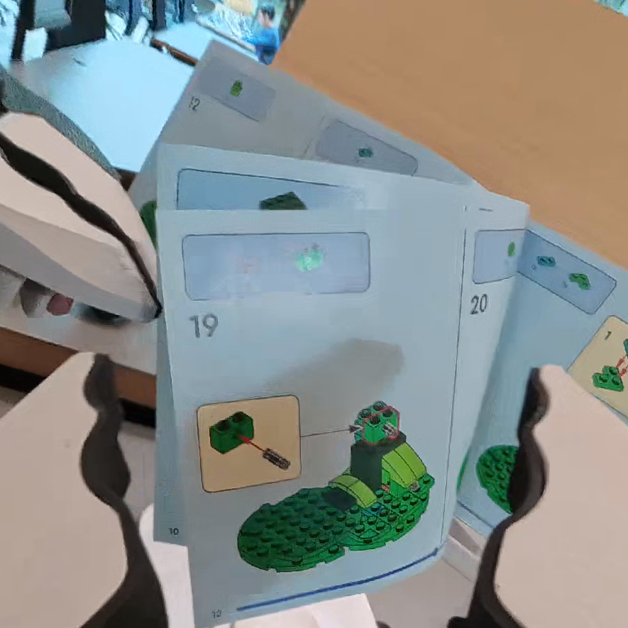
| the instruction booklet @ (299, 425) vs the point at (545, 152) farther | point at (545, 152) |
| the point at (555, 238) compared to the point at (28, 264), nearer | point at (28, 264) |
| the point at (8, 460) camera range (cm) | 8.8 |
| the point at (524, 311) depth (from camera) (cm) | 25.0 |
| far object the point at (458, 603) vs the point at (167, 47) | point at (167, 47) |
